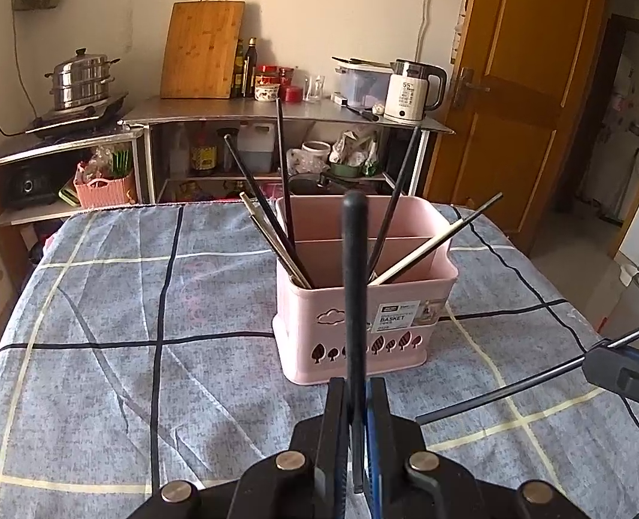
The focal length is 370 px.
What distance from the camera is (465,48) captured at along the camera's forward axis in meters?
1.223

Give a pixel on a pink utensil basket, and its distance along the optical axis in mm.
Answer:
(318, 329), 298 mm

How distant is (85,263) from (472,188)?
5.284 ft

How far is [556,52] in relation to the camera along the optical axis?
125.1 cm

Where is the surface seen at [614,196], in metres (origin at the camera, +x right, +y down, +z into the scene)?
(3.089, -0.764, 2.951)

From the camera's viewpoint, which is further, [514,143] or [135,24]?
[514,143]

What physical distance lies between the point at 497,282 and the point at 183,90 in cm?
144.8

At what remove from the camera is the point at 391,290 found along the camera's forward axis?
0.289m

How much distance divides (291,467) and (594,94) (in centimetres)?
350.8

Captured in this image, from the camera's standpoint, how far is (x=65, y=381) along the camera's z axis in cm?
28.6

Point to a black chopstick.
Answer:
[355,282]

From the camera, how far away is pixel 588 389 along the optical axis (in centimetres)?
32.8

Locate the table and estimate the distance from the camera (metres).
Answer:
(124, 384), 0.297 metres

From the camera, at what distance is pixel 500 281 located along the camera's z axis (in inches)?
19.42

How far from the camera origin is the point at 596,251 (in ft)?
7.694

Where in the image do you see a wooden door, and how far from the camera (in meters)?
[520,72], 1.300 meters

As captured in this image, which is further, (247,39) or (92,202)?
(247,39)

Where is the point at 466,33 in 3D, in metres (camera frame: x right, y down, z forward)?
(0.552, -0.925, 1.186)

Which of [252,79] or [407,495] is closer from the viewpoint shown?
[407,495]

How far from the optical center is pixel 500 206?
171.5 centimetres

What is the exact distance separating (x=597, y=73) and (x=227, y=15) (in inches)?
112.56
